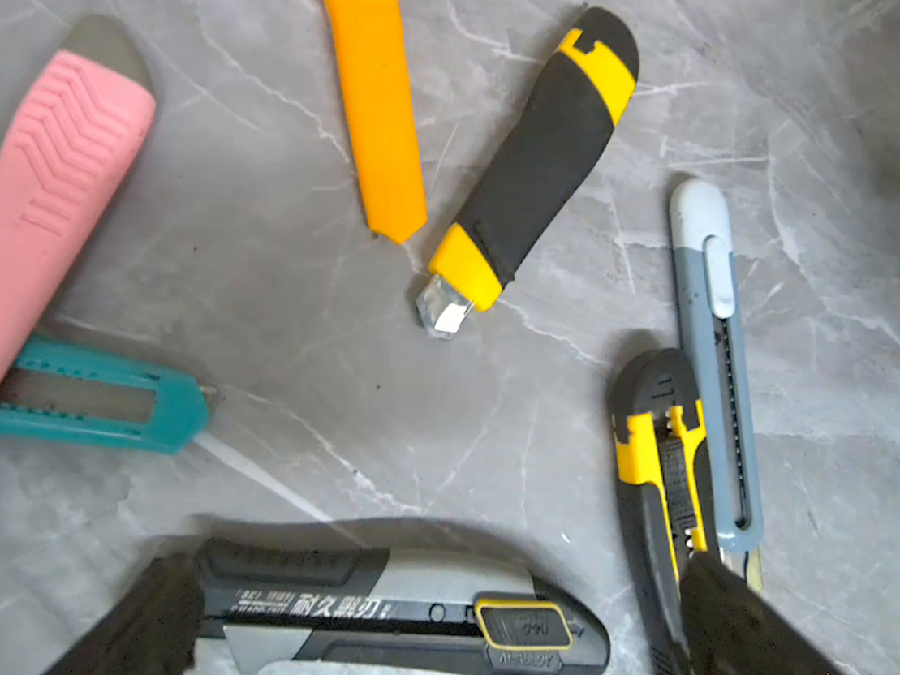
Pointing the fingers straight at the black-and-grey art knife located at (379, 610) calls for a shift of one inch to the left and three inches down.
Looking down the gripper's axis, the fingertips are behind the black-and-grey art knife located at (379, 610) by two inches.
